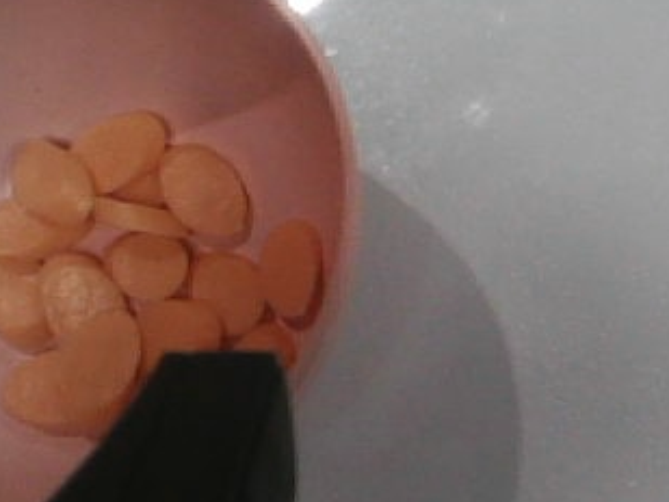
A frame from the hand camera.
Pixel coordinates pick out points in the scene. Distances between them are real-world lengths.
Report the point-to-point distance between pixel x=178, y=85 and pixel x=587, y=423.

around 12.7 cm

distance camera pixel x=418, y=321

around 26.1 cm

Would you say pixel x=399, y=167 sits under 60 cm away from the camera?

yes

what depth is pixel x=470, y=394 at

around 25.4 cm

